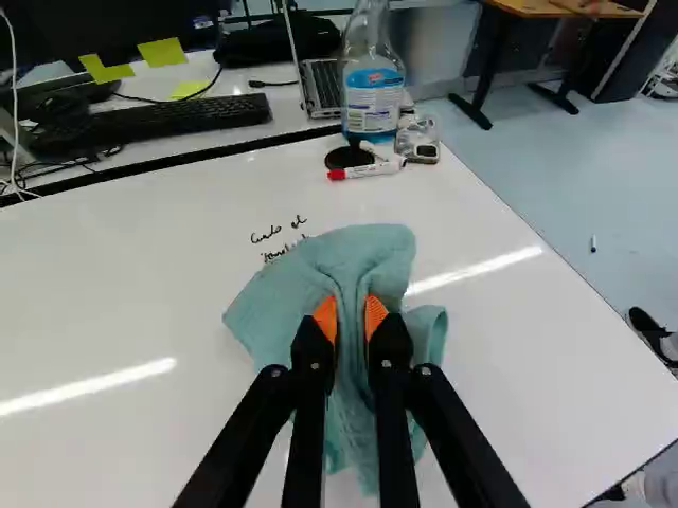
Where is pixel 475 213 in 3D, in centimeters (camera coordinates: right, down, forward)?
(19.1, -7.5, 37.8)

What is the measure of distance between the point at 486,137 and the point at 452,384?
86.58 inches

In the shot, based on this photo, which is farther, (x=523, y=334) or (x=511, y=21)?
(x=511, y=21)

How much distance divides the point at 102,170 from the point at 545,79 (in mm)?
3467

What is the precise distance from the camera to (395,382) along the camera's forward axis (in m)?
0.117

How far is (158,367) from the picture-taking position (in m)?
0.256

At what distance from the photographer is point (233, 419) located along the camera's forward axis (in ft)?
0.331

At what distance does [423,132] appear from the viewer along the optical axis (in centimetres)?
49.0

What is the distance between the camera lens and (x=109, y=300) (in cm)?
30.0

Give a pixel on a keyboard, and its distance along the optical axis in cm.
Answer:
(159, 122), 47.9 cm

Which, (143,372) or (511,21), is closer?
(143,372)

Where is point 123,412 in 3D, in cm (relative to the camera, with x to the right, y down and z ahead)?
(-21.1, 14.0, 23.2)

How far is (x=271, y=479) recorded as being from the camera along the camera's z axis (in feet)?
0.662

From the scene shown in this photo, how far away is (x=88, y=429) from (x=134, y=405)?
0.136ft

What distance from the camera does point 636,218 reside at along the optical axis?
143.6 centimetres

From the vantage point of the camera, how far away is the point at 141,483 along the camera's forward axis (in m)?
0.201

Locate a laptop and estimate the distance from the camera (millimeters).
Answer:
(324, 87), 578 millimeters

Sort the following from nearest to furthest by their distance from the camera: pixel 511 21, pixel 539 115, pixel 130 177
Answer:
1. pixel 130 177
2. pixel 511 21
3. pixel 539 115

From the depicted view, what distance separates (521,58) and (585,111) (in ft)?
2.378
